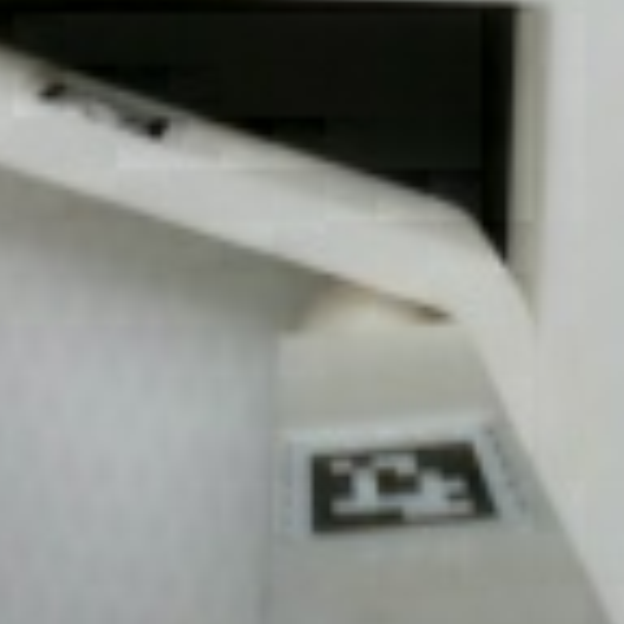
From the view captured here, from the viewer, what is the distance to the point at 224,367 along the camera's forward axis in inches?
7.67

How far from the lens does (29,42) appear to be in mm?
191

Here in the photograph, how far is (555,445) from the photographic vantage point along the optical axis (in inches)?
6.74

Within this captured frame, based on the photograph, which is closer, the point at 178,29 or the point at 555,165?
the point at 555,165

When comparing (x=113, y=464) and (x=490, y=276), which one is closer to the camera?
(x=490, y=276)

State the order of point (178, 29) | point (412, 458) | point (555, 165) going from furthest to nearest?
point (178, 29)
point (555, 165)
point (412, 458)

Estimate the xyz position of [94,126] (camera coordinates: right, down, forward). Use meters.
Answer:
(-0.035, -0.017, 0.170)

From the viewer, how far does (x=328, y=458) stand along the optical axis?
119 mm

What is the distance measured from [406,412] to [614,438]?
59 millimetres

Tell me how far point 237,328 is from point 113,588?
38 mm

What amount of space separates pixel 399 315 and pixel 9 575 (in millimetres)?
82

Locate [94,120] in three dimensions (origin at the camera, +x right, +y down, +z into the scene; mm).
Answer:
(-35, -17, 171)

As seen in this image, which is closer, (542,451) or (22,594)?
(542,451)

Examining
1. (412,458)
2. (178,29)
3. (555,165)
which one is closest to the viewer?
(412,458)

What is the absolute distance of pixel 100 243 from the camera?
192 mm

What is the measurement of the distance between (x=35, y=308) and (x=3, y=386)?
11 mm

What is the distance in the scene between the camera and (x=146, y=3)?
18.9 centimetres

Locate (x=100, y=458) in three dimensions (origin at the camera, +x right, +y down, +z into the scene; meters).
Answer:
(-0.040, 0.016, 0.197)

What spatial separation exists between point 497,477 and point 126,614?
10.9 centimetres

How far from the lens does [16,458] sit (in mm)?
197

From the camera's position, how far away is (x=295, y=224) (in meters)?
0.172

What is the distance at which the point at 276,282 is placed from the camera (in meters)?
0.192

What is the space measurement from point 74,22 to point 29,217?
21mm
